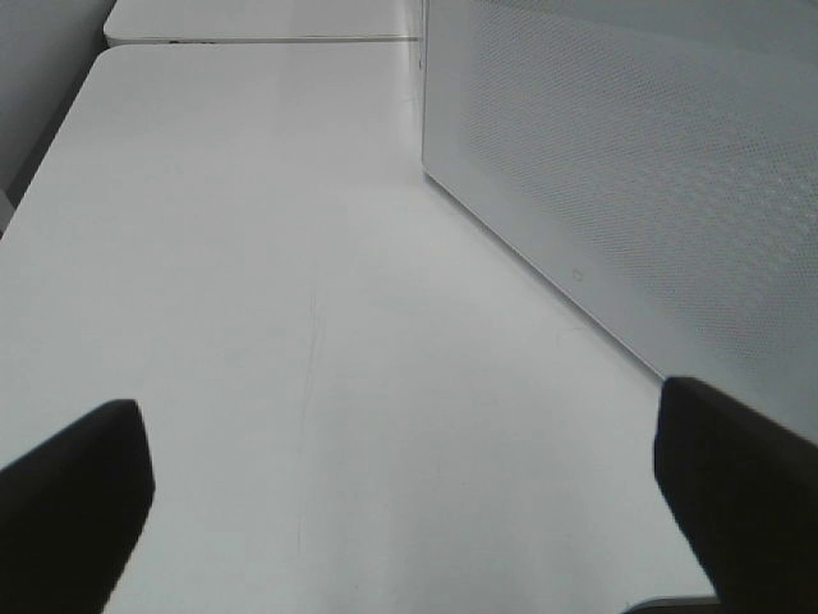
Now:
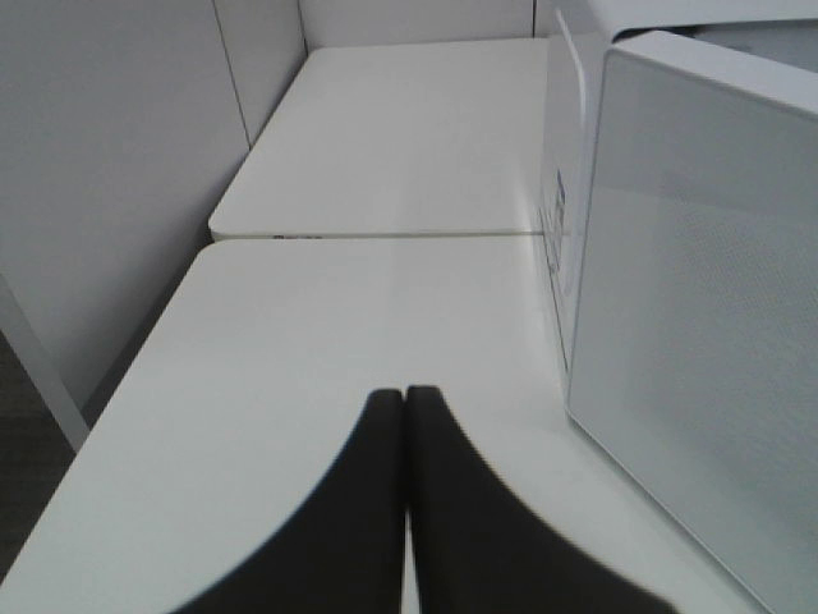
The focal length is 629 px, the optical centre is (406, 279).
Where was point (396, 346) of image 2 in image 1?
[287, 129]
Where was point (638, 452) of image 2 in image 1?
[468, 188]
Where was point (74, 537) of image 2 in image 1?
[23, 269]
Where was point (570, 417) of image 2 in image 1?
[425, 173]
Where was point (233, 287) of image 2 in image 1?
[134, 84]
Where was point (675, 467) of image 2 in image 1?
[490, 192]
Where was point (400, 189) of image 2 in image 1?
[289, 0]
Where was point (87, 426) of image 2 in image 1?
[12, 207]
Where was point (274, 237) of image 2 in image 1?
[169, 42]
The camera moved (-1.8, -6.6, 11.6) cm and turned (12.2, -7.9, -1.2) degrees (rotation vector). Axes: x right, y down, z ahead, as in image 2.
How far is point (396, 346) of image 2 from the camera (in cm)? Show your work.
Match in image 1: (287, 129)
Lens distortion: small
Without the rotation = (287, 129) rotated by (-12.2, 7.9, 1.2) degrees = (379, 266)
Shift in y = 266 − 346 = -80 px
Pixels from centre = 266 − 279 = -13 px
Depth = (focal length × move down − pixels from centre × move ahead) / shift = (629 × (-6.6) − (-13) × 11.6) / (-80) = (-4151.4 − (-150.8)) / (-80) = -4000.6 / (-80) = 50.0 cm
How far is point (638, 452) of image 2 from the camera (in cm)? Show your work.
Match in image 1: (468, 188)
Lens distortion: small
Without the rotation = (468, 188) rotated by (-12.2, 7.9, 1.2) degrees = (557, 325)
Shift in y = 325 − 452 = -127 px
Pixels from centre = 325 − 279 = 46 px
Depth = (focal length × move down − pixels from centre × move ahead) / shift = (629 × (-6.6) − 46 × 11.6) / (-127) = (-4151.4 − 533.6) / (-127) = -4685 / (-127) = 36.9 cm
